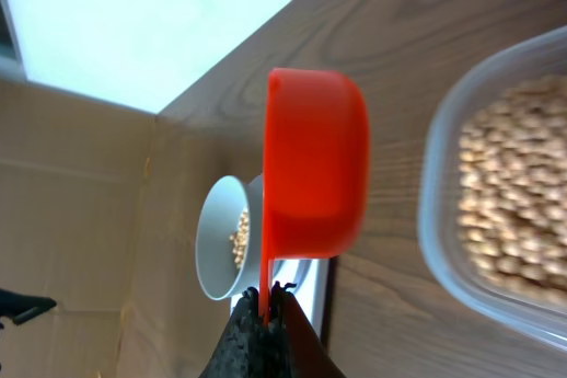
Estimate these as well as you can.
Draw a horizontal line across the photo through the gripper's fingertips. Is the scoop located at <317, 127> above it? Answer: Yes.
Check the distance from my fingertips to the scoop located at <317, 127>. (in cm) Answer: 5.6 cm.
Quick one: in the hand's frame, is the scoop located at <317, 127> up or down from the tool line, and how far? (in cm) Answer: Up 4.8 cm.
